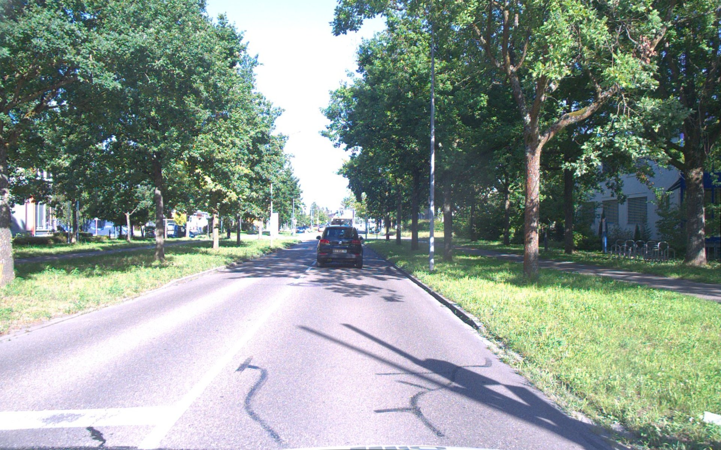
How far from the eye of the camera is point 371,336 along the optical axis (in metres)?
8.94

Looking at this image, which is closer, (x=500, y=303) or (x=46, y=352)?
(x=46, y=352)

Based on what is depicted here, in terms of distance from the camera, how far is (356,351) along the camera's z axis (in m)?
7.75

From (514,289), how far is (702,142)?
13.1 m

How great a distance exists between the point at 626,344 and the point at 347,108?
2165 centimetres

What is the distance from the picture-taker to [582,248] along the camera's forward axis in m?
39.0

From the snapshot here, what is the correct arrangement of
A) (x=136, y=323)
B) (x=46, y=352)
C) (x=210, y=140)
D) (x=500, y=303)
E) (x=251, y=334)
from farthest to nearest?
(x=210, y=140) → (x=500, y=303) → (x=136, y=323) → (x=251, y=334) → (x=46, y=352)

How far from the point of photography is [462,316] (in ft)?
36.3

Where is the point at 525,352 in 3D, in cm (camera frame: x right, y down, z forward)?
(203, 159, 772)

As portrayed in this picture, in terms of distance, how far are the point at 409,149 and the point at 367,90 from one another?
3145 mm

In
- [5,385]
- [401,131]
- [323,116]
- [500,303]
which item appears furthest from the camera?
[401,131]

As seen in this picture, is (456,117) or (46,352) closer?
(46,352)

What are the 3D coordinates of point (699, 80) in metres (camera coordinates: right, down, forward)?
(11.84, -4.79, 21.57)

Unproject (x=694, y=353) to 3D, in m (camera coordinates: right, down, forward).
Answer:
(3.81, 1.46, 7.04)

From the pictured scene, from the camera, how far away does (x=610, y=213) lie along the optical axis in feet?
153

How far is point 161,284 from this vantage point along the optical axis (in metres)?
17.0

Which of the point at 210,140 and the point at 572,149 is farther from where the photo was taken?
the point at 572,149

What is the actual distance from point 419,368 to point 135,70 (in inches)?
357

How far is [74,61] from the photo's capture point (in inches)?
427

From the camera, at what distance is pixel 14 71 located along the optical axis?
1275cm

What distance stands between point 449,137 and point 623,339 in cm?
1556

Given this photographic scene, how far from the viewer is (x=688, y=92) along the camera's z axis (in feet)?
70.6

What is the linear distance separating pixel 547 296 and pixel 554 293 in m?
1.27
